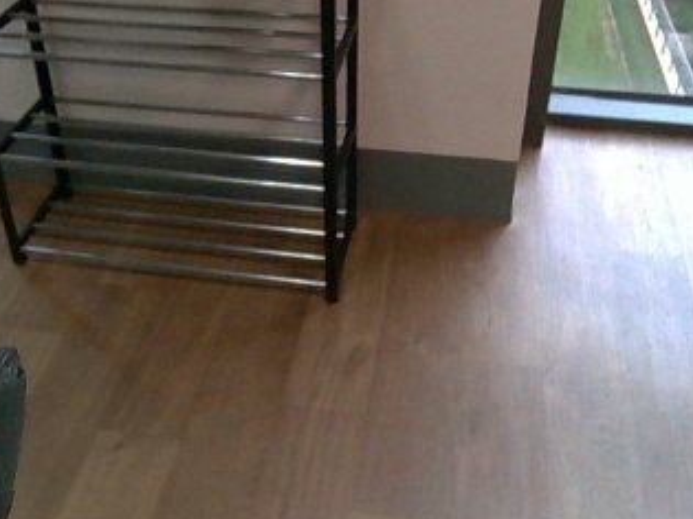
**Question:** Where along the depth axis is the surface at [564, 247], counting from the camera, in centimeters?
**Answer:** 133.1 cm

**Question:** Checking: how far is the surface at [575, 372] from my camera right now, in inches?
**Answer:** 44.3 in

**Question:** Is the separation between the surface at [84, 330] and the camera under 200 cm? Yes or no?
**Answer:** yes

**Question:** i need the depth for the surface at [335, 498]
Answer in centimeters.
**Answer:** 97.8 cm

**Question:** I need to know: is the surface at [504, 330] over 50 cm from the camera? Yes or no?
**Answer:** yes

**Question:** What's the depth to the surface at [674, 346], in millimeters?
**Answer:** 1165 mm

